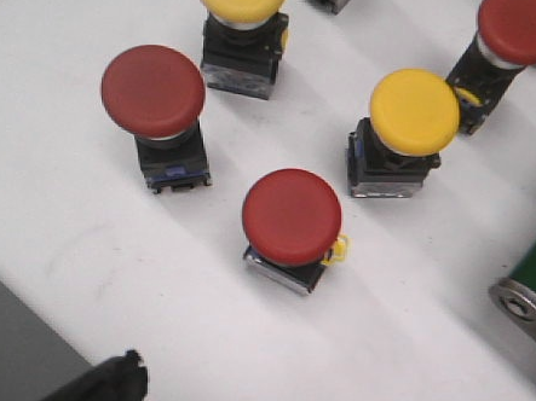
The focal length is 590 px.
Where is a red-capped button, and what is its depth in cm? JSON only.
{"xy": [151, 83], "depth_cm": 22.5}
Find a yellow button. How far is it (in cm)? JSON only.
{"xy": [415, 108], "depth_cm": 24.2}
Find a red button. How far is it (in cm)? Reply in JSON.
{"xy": [519, 27], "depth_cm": 25.9}
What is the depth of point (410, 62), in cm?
33.1
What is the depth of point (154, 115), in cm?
22.2
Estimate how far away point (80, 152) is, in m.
0.289
